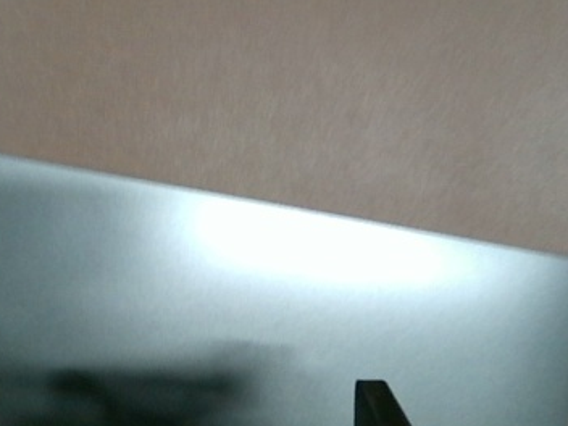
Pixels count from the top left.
Query: How far back from the lens is the spot at (x=236, y=7)? Use millimetres. Reply in plain English.
Result: About 196 mm.
Query: Report the depth value at the spot at (x=342, y=289). Use millimetres. Reply in plain English.
Result: Looks like 208 mm.
Query: Tell me how far into the scene the spot at (x=299, y=318) sits, measured from the camera. Use millimetres. Reply in plain English.
Result: The depth is 203 mm.
Query: camera to the spot at (x=223, y=323) distance pls
Use millimetres. Reply in plain English.
Result: It's 196 mm away.
